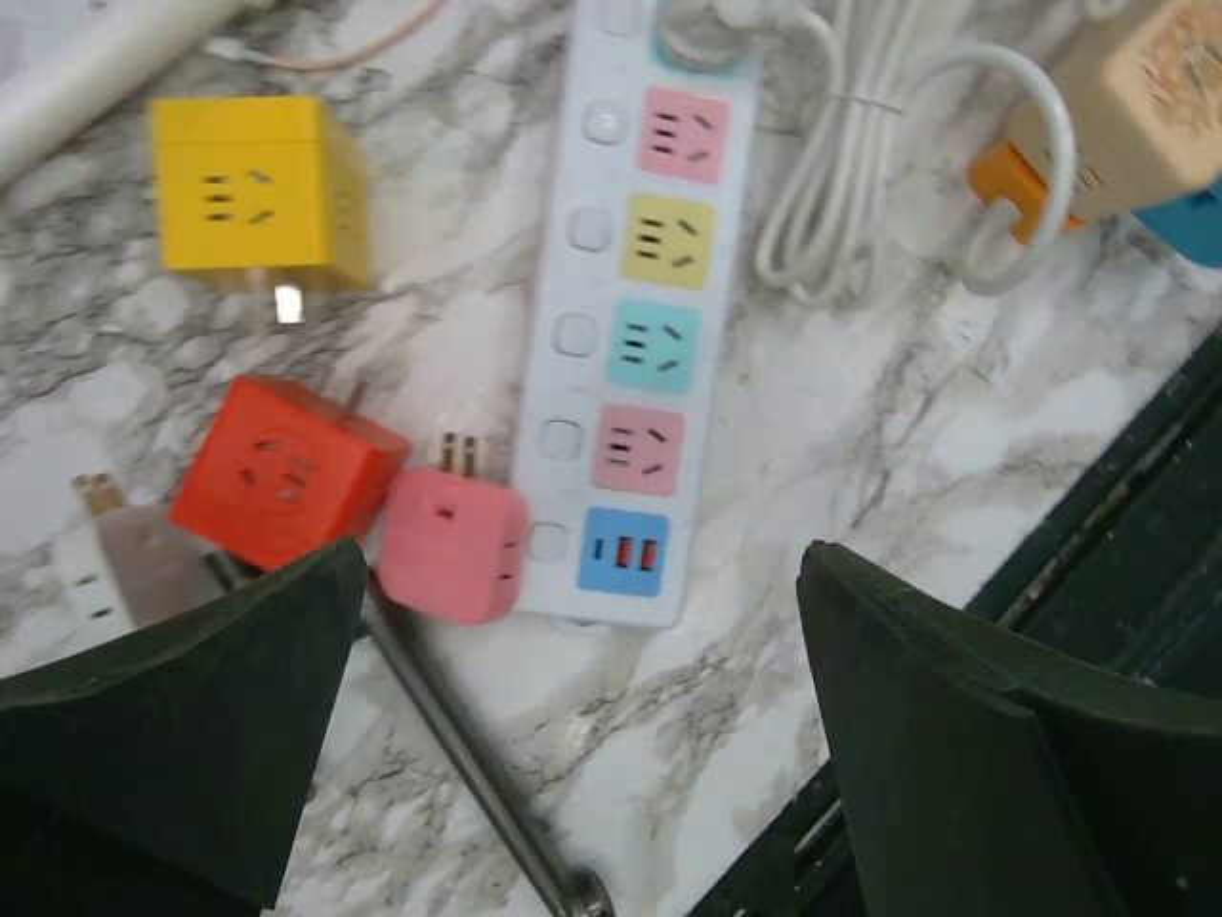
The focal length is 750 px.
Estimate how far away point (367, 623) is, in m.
0.309
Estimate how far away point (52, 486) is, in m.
0.320
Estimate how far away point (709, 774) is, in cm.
34.8
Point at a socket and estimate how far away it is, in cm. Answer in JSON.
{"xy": [638, 449], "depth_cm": 30.3}
